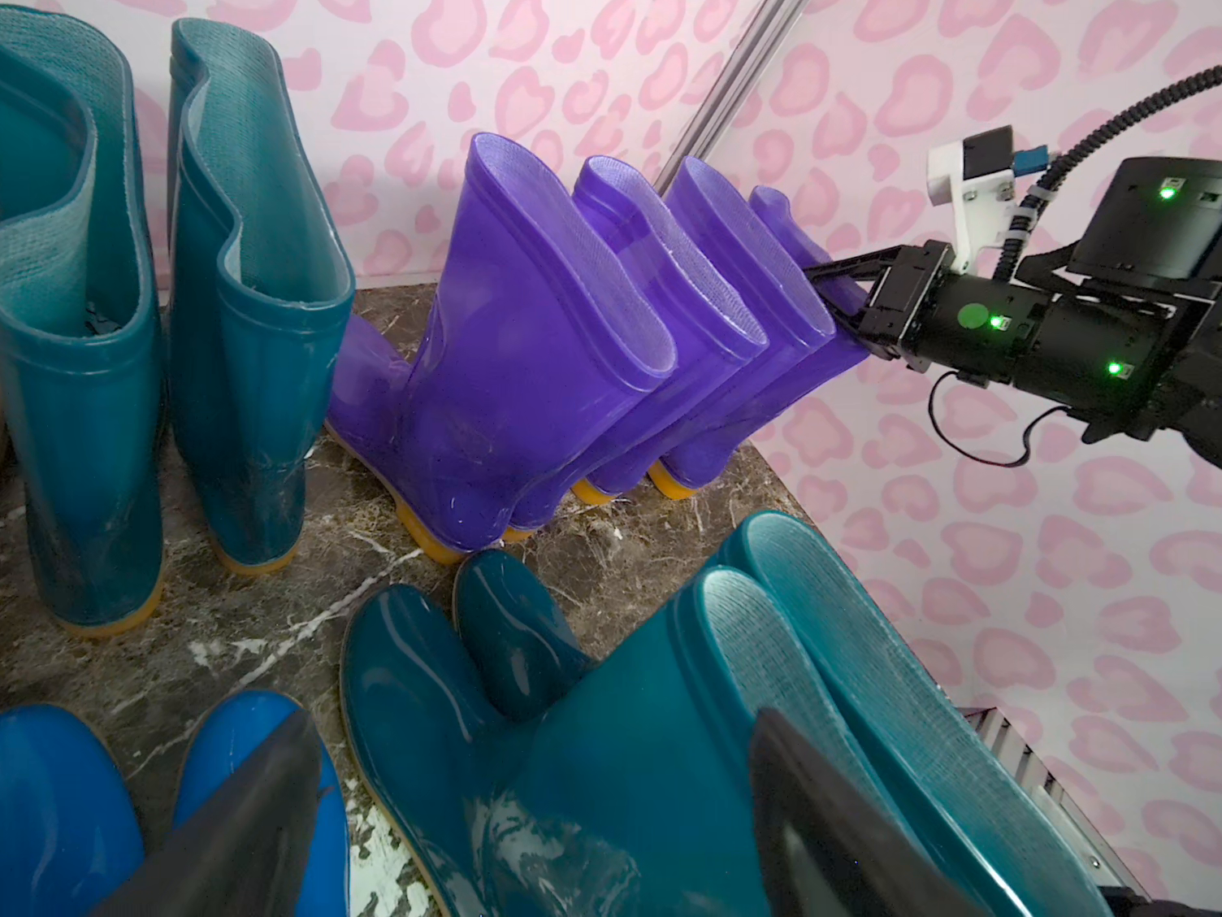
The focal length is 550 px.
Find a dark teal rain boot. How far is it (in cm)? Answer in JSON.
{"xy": [64, 261], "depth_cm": 16.9}
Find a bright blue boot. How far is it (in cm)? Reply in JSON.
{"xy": [15, 840], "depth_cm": 24.4}
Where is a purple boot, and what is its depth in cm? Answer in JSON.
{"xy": [546, 349], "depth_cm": 28.5}
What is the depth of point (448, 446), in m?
0.374
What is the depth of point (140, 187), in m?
0.186
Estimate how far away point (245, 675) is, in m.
0.351
